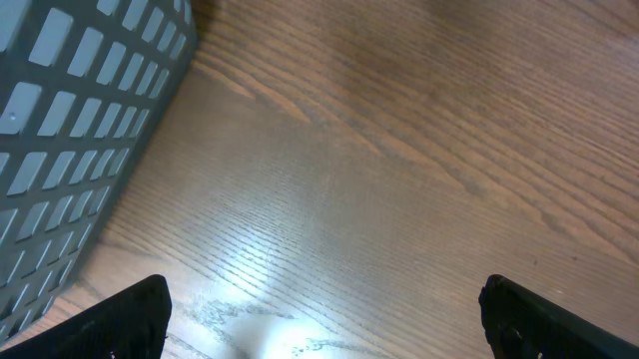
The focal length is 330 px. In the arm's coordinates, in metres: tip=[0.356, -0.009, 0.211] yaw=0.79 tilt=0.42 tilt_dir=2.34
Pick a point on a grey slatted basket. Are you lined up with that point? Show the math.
Grey slatted basket: at (96, 54)
Spot straight below the gripper: (318, 207)
Gap right in the image ~ -0.123 m
Gap up in the image ~ 0.099 m
Image right, in the arm's axes = (cos(yaw), sin(yaw)) = (cos(0.79), sin(0.79)) = (0.704, 0.710)
Image up, in the arm's axes = (-sin(yaw), cos(yaw)) = (-0.710, 0.704)
Move = gap right * image right + gap up * image up = -0.123 * (0.704, 0.710) + 0.099 * (-0.710, 0.704) = (-0.157, -0.018) m
New position = tip + move = (0.356, -0.009) + (-0.157, -0.018) = (0.199, -0.027) m
Distance to move = sqrt((-0.157)**2 + (-0.018)**2) = 0.158 m
Lined up (within 0.02 m)? 0.158 >= 0.02, so no
